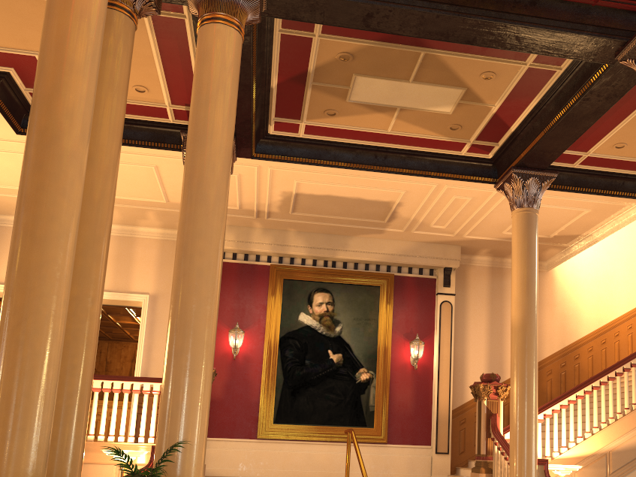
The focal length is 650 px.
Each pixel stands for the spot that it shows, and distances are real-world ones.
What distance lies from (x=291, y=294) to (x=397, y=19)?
771 cm

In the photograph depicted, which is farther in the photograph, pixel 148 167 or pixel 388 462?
pixel 388 462

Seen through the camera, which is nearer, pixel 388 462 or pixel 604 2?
pixel 604 2

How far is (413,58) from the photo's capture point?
7.21 metres

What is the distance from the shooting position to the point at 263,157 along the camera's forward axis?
9.09 m

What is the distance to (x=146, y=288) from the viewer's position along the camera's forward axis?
13.1 meters

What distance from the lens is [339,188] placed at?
10958 millimetres

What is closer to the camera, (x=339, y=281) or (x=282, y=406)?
(x=282, y=406)

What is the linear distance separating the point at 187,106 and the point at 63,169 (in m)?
4.57

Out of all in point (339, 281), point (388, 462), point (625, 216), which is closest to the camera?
point (625, 216)

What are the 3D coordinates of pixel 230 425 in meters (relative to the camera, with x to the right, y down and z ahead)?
(-1.62, 3.55, 12.23)

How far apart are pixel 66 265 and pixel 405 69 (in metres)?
4.62

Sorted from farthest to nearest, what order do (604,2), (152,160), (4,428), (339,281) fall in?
(339,281) → (152,160) → (604,2) → (4,428)

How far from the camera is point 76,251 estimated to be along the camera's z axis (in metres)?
4.77

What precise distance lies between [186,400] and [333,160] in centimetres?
523

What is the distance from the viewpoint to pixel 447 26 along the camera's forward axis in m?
6.16

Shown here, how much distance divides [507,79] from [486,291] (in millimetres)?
7166

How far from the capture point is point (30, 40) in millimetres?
7445

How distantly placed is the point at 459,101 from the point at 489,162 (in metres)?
1.67

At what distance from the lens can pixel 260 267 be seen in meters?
13.2

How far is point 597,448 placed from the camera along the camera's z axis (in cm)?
917

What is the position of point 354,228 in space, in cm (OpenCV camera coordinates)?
(72, -18, 1278)

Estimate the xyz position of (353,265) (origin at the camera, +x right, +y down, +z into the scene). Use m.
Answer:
(0.74, 0.56, 13.48)
